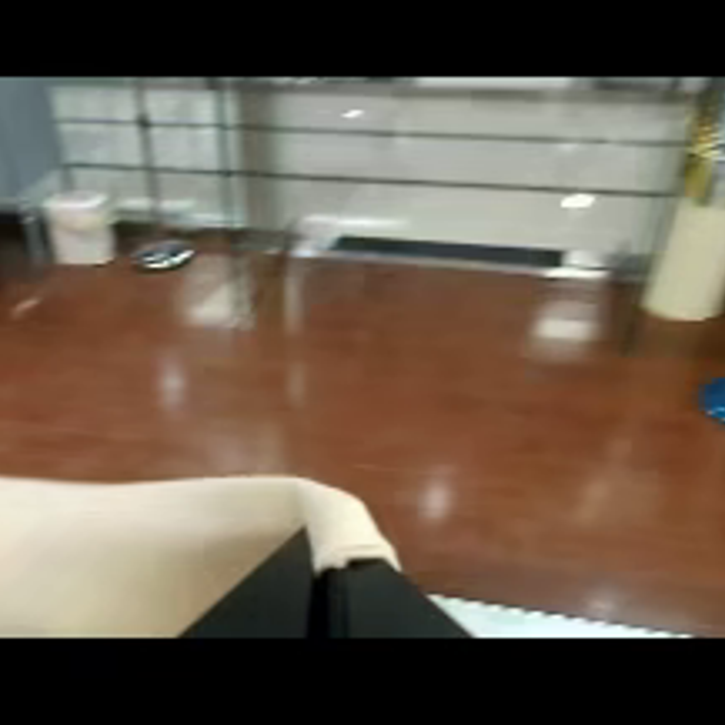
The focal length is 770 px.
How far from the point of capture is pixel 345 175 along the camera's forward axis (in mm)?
2261

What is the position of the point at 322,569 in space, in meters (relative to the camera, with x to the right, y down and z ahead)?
(-0.009, 0.048, 0.174)

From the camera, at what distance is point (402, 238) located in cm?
233.6

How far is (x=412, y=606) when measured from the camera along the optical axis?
5.63 inches

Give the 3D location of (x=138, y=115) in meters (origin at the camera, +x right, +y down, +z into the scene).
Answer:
(-0.673, -0.743, 2.304)

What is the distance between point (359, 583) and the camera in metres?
0.16

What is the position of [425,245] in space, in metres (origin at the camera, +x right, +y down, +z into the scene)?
(0.188, -0.349, 2.327)

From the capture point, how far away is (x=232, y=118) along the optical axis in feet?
7.28

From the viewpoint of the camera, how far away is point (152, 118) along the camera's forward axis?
90.80 inches

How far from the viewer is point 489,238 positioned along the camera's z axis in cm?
228.5

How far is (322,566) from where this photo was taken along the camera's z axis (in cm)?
17.3

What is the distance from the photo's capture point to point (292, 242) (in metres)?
2.39
